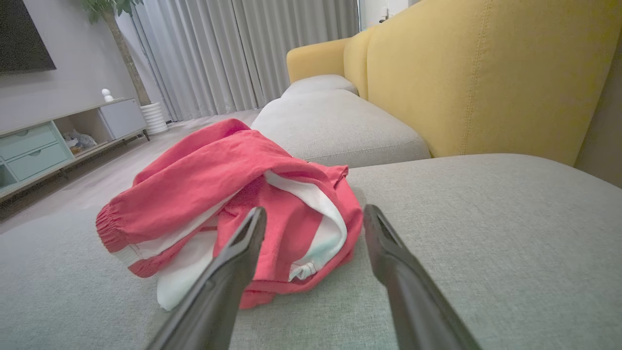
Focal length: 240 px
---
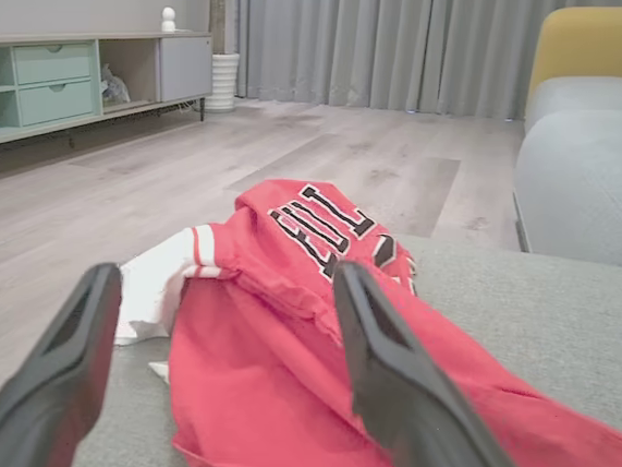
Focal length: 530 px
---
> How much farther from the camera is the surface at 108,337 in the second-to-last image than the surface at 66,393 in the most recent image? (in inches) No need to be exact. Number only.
5
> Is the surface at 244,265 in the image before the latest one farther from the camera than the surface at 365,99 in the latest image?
No
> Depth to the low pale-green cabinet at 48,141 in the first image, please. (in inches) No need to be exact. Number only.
67
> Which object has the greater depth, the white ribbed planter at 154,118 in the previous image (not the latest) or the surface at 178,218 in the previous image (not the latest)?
white ribbed planter at 154,118 in the previous image (not the latest)
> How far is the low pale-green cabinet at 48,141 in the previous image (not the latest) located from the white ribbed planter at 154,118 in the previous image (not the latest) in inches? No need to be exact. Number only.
54
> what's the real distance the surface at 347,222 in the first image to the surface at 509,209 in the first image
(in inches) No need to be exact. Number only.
8
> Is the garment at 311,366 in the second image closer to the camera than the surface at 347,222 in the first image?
No
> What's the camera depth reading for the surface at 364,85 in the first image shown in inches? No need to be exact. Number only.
62
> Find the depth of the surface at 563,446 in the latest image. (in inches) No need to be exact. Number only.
8
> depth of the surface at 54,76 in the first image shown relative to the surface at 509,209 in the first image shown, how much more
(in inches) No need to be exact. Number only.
73
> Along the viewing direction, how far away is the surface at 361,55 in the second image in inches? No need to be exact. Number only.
151
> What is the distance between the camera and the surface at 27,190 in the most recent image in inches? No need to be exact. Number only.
69
